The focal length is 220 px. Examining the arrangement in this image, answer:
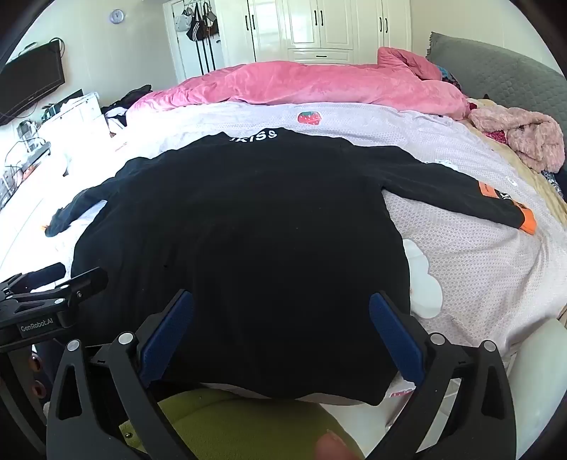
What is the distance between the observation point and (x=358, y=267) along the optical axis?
180 millimetres

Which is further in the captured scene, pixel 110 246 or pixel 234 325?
pixel 110 246

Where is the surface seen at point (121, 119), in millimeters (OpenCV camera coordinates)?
(-1359, -958, 1281)

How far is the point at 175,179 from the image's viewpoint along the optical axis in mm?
311

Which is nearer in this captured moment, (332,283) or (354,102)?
(332,283)

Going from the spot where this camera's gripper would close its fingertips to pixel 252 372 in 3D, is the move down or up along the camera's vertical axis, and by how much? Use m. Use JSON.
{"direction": "down", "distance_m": 0.071}

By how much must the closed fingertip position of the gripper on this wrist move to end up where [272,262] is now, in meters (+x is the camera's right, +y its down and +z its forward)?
(-0.009, -0.009, 0.065)

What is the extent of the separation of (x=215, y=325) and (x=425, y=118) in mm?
707

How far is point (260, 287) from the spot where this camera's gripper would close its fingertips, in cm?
5.5

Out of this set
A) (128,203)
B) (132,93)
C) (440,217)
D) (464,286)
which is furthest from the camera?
(132,93)

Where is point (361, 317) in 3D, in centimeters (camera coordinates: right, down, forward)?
(6.3, 6.8, 15.5)

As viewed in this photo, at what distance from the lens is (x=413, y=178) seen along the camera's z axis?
0.261 metres

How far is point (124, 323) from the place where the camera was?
159 millimetres

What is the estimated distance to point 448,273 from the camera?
0.168m

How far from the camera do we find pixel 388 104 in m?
0.500

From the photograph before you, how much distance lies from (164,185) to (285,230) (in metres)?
0.220

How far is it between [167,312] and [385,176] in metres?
0.285

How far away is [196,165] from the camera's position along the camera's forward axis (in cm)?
33.6

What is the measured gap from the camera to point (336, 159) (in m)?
0.308

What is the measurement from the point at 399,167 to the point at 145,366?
0.357 meters

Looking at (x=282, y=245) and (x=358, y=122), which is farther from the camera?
(x=358, y=122)

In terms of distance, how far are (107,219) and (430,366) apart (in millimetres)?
375

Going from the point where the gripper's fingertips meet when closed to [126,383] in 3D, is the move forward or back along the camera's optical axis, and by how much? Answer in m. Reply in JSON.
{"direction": "back", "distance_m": 0.090}

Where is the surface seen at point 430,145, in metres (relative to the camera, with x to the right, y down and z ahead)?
(0.317, -0.186, 0.359)

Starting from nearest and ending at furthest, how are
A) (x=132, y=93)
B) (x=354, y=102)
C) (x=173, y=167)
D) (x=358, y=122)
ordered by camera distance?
1. (x=173, y=167)
2. (x=358, y=122)
3. (x=354, y=102)
4. (x=132, y=93)

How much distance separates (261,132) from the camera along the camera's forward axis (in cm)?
39.2

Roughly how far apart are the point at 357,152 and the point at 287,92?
364mm
